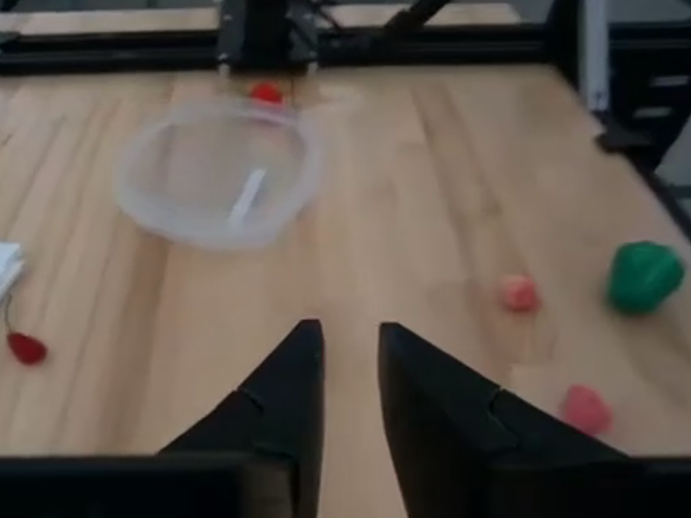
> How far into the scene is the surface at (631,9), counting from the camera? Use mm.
about 2849 millimeters
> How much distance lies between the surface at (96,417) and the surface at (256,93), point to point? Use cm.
about 40.6 centimeters
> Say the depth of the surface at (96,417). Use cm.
about 34.1 centimeters
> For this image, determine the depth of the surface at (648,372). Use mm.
about 396 millimeters
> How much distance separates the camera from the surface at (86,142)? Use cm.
about 54.5 centimeters
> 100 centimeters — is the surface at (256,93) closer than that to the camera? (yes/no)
yes
